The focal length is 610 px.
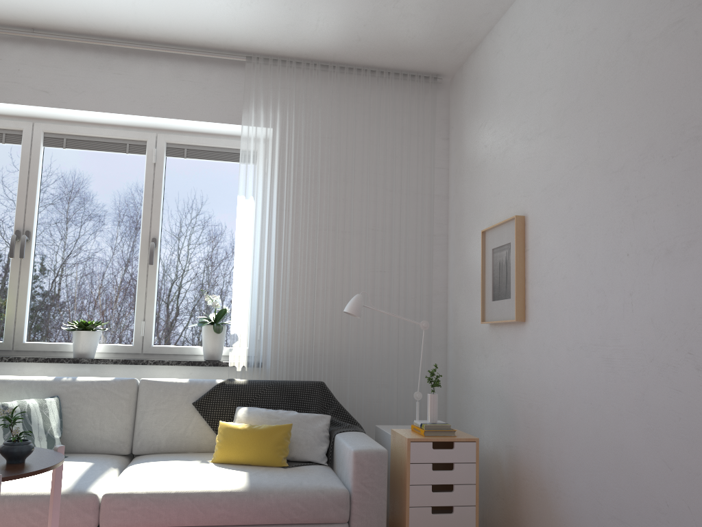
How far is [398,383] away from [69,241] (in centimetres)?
229

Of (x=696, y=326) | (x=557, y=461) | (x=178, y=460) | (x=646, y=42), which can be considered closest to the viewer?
(x=696, y=326)

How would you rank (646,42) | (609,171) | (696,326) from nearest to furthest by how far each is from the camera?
(696,326), (646,42), (609,171)

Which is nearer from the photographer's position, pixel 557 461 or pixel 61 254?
pixel 557 461

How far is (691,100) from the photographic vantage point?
6.31 feet

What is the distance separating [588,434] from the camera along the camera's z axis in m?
2.39

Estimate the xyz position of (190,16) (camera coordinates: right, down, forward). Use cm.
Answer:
(-92, -148, 349)

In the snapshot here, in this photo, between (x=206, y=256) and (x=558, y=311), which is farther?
(x=206, y=256)

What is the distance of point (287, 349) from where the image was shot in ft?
12.4

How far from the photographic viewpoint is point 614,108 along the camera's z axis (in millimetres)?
2322

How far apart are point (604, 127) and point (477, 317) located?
144 centimetres

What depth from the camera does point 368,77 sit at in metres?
4.02

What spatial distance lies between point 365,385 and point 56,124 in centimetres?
260

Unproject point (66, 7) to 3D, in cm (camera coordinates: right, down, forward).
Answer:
(-161, -151, 344)

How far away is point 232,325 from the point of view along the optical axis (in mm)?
3720

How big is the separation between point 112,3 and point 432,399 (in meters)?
2.76

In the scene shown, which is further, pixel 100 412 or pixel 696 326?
pixel 100 412

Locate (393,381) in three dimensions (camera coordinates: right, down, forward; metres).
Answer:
(0.27, 0.68, 3.85)

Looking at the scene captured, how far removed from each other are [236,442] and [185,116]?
2.10m

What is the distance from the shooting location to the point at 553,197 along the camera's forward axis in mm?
2745

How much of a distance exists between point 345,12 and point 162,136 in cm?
148

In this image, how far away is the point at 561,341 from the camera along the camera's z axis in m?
2.62

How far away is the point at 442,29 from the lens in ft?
11.7
